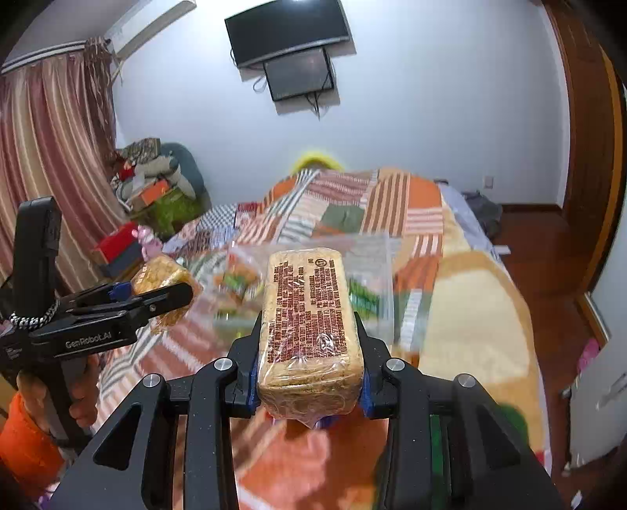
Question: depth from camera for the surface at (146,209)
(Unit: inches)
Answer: 55.0in

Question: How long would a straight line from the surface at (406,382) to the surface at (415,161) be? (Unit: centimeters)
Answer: 164.4cm

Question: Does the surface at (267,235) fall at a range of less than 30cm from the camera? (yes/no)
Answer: no

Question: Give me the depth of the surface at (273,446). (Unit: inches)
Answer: 7.2in

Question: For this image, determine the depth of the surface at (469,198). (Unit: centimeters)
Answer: 125.8cm

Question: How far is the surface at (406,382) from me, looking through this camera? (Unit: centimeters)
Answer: 6.6cm

